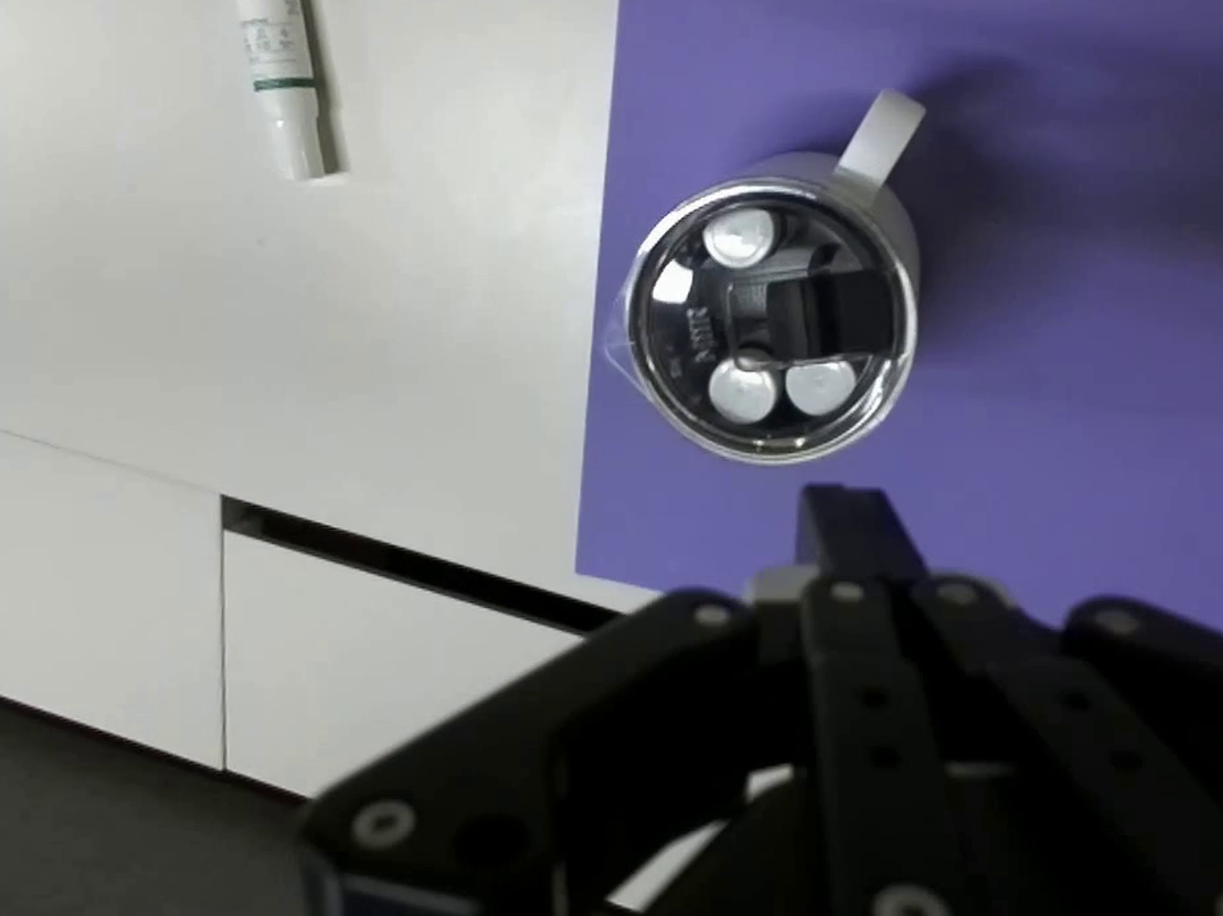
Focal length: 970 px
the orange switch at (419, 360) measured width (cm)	Orange switch not found
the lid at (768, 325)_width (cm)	8.3
